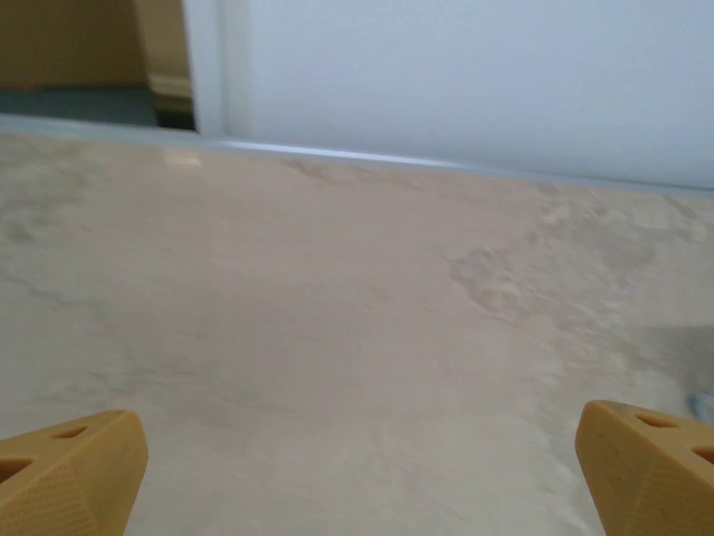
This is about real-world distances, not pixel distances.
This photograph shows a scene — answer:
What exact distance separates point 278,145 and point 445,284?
242 mm

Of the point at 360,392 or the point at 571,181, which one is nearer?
the point at 360,392

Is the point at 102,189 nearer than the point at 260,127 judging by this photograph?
Yes

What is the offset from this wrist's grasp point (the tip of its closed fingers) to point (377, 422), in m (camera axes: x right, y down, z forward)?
(0.016, 0.072, 0.200)

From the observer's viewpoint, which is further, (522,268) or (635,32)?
(635,32)

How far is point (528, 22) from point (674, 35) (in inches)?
6.63

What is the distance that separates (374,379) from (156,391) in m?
0.15

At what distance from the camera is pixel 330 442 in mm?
280

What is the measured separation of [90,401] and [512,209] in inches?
16.40

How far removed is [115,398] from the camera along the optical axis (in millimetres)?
276

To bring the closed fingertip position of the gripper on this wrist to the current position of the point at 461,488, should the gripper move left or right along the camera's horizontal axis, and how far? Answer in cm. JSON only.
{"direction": "right", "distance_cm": 6.8}

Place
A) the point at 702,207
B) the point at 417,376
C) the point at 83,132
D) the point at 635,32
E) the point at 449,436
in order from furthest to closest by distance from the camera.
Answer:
1. the point at 702,207
2. the point at 635,32
3. the point at 83,132
4. the point at 417,376
5. the point at 449,436

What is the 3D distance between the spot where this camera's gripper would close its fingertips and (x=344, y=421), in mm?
209

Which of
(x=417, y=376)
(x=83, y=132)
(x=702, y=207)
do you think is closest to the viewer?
(x=417, y=376)

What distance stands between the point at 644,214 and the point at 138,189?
1.793ft

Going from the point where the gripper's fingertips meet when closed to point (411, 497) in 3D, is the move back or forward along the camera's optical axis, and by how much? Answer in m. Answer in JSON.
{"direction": "forward", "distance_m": 0.172}

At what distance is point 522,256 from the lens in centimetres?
42.2

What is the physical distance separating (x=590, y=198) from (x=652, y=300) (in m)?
0.15

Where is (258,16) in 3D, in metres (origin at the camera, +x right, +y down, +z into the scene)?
(-0.098, -0.259, 0.449)

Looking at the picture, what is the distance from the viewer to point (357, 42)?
1.551ft

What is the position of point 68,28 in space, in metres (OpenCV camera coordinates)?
(-1.051, -0.875, 1.592)

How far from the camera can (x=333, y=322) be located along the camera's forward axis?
339mm

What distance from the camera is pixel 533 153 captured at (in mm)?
592

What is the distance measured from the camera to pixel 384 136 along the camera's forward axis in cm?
56.5

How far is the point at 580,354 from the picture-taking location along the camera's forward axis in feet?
1.17

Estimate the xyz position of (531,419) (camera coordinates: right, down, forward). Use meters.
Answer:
(0.130, 0.111, 0.313)

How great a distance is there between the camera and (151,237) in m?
0.36
